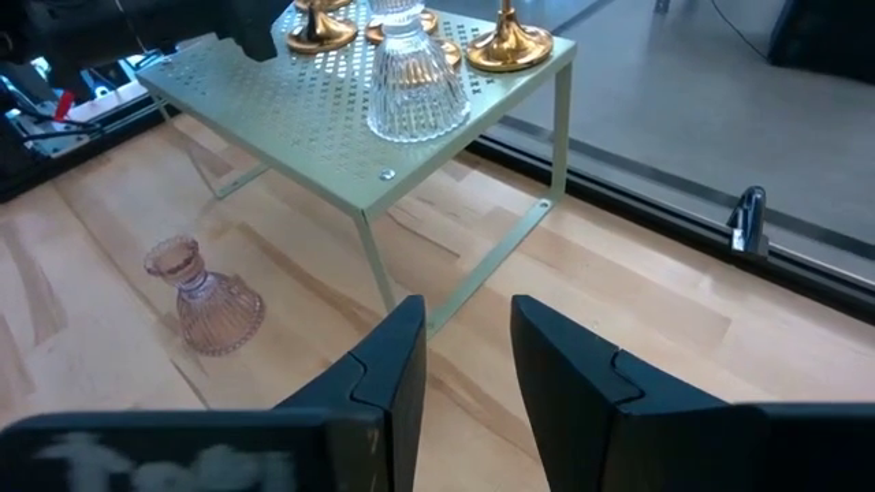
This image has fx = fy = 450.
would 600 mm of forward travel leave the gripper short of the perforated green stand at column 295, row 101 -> no
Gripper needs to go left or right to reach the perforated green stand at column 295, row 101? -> left
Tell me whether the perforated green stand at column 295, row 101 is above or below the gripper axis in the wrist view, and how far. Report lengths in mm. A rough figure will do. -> 38 up
